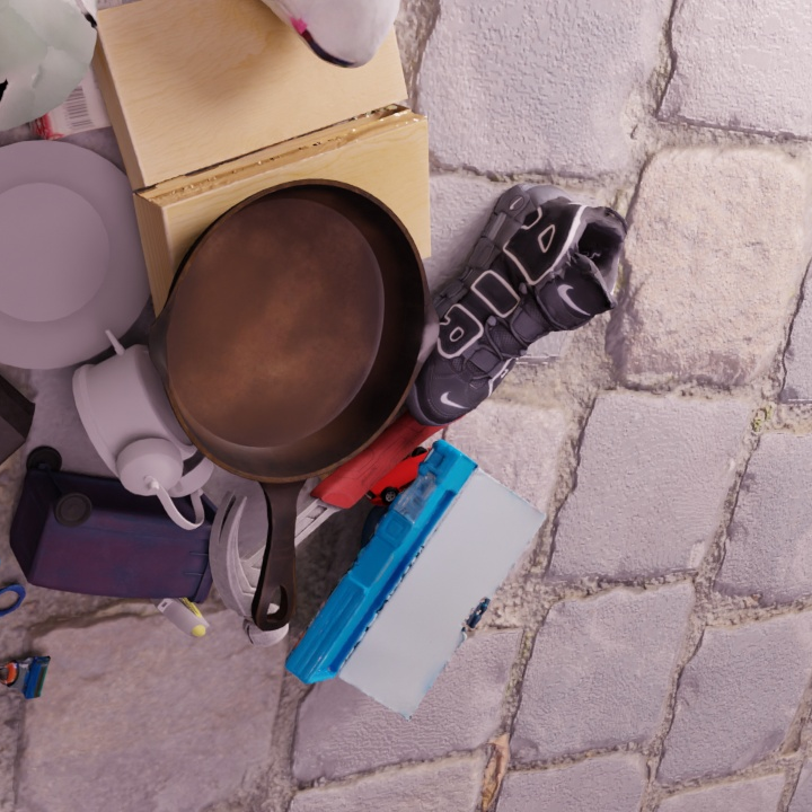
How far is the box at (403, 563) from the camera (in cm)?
95.5
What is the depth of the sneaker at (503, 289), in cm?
89.1
